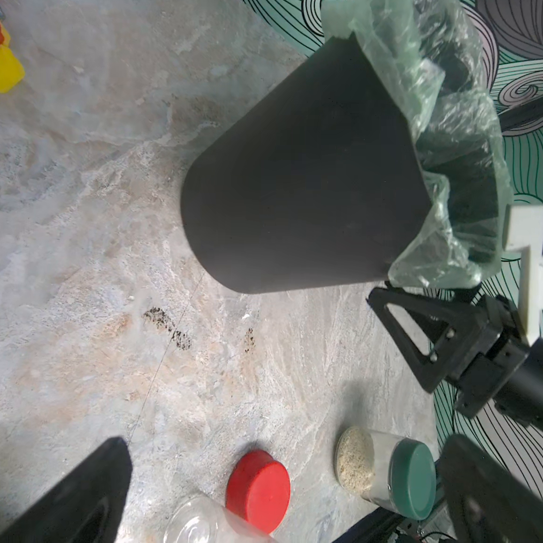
Check the distance from my fingertips to the jar near (383, 463). No need to be exact.
=> 15 in
